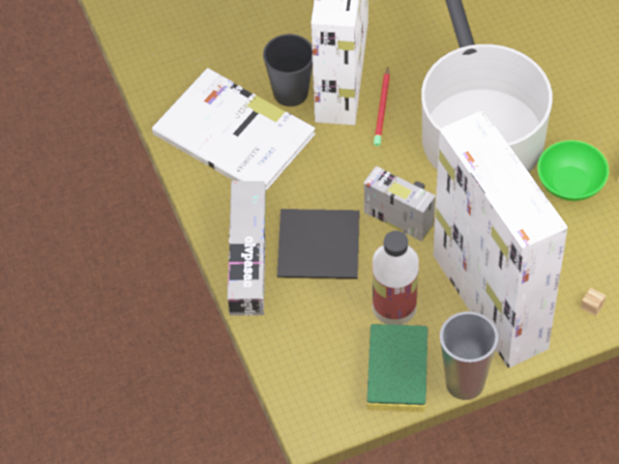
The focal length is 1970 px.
How far back from the lens is the box at column 338, row 58 in centimeters? Tell me briefly.
Approximately 255cm.

Now find how far the bowl at column 573, row 170 is from the box at column 338, row 58. Report lengths in centimeters. Answer in a sentence.
The distance is about 35cm.

quick q: the bottle at column 395, row 280 under 500cm from the cam? Answer yes or no.
Yes

